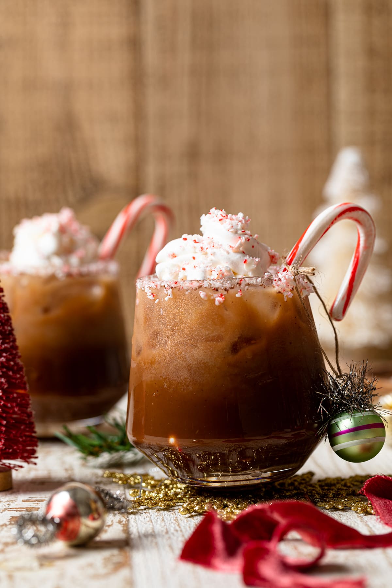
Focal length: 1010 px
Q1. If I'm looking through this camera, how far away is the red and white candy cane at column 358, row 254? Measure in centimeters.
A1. 49.6 centimeters.

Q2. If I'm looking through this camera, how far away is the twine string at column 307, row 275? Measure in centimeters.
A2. 47.4 centimeters.

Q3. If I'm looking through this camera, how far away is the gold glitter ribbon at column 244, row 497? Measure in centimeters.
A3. 46.9 centimeters.

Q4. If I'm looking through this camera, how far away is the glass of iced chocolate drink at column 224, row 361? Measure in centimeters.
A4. 44.6 centimeters.

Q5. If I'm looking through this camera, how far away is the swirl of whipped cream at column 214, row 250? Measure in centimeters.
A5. 45.9 centimeters.

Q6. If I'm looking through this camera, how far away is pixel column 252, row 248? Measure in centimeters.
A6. 46.4 centimeters.

